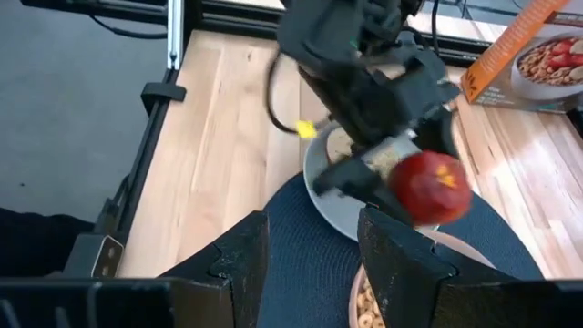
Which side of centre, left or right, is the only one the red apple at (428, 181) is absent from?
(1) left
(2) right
1
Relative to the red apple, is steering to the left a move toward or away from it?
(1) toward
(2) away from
2
